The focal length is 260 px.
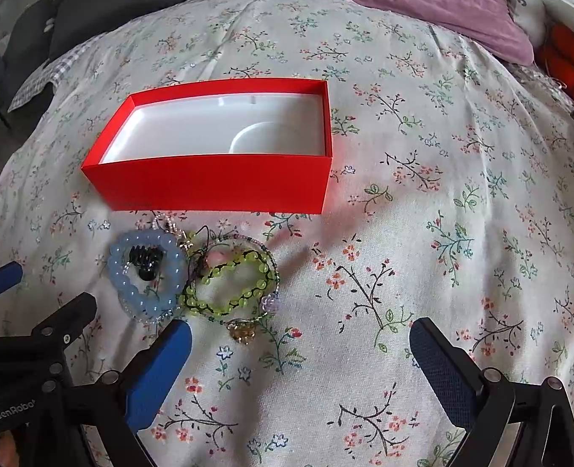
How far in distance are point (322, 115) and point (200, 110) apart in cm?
9.9

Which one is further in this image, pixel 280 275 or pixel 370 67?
pixel 370 67

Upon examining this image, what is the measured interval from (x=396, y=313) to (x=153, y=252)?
6.76 inches

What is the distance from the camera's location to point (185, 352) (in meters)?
0.097

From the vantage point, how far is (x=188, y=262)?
170mm

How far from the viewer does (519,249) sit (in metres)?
0.160

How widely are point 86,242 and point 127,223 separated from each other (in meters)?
0.045

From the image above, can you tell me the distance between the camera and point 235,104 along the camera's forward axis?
0.193 meters

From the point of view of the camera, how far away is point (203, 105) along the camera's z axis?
0.192m

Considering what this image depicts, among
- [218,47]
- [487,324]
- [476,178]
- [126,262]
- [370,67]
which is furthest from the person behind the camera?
[218,47]

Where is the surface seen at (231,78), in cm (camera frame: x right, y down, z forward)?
(-6.8, -18.5, 26.6)

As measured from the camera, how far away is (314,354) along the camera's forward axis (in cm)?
13.9

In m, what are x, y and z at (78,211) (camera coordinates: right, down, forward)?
(-0.197, -0.024, 0.188)

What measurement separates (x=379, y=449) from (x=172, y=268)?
7.09 inches

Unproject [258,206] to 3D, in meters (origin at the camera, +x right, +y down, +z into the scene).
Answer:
(-0.020, -0.019, 0.181)

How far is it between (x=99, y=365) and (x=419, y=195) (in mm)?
274

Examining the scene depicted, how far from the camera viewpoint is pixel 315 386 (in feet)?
0.423

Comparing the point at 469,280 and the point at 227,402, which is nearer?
the point at 227,402

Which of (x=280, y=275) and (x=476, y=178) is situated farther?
(x=476, y=178)

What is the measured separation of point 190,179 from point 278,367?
0.414 feet

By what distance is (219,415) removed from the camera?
0.412 ft

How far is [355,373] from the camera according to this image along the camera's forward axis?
132mm

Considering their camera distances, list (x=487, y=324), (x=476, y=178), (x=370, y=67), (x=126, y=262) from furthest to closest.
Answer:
1. (x=370, y=67)
2. (x=476, y=178)
3. (x=126, y=262)
4. (x=487, y=324)
